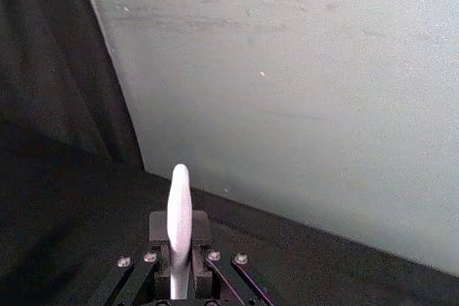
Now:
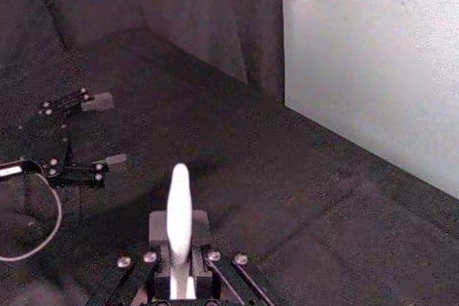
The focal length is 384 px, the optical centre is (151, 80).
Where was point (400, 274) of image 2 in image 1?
hidden
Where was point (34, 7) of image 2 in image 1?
out of view
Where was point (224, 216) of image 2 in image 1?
[81, 263]
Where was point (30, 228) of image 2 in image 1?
out of view
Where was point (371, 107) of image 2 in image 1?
[201, 146]
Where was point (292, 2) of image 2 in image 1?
[125, 76]
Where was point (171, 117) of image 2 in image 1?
[32, 196]
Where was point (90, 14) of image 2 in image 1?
out of view
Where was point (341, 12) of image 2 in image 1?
[159, 78]
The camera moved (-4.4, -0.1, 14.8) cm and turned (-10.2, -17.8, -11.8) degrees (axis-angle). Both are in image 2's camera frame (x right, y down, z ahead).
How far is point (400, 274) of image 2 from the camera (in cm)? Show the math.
In image 1: hidden, so can't triangulate
Estimated depth ≈ 32.0 cm
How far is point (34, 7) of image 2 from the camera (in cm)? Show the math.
In image 1: out of view, so can't triangulate
Estimated depth ≈ 78.6 cm
